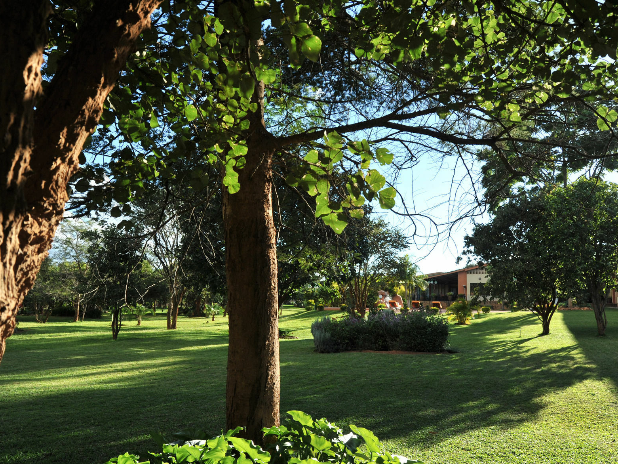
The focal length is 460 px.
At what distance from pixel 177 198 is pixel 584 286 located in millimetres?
17648

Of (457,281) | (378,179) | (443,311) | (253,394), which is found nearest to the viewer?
(378,179)

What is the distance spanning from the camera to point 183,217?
407 inches

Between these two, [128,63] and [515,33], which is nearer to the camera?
[128,63]

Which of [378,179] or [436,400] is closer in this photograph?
[378,179]

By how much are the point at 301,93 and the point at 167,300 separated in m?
24.9

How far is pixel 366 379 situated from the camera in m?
10.0

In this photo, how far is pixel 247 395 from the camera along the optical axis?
340cm

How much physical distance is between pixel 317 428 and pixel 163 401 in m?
5.79

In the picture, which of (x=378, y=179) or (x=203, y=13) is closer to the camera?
(x=378, y=179)

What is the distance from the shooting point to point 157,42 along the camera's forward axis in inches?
129

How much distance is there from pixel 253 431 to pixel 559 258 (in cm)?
1741

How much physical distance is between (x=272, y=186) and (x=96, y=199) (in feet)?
7.46

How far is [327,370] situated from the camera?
11.2m

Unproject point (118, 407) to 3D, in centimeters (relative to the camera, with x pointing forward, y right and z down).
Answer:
(757, -312, 287)

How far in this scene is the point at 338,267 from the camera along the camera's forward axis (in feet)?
39.4

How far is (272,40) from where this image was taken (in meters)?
4.47

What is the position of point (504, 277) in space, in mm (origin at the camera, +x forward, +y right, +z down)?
(18740, 7931, 1828)

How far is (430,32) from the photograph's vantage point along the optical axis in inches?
111

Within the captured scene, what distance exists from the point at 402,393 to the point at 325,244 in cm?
333

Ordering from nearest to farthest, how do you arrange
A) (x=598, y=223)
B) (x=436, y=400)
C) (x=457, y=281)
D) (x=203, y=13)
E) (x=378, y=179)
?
(x=378, y=179), (x=203, y=13), (x=436, y=400), (x=598, y=223), (x=457, y=281)

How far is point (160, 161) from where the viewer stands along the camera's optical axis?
330 centimetres

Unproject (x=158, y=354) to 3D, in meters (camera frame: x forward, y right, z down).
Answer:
(15.11, -4.93, 4.01)
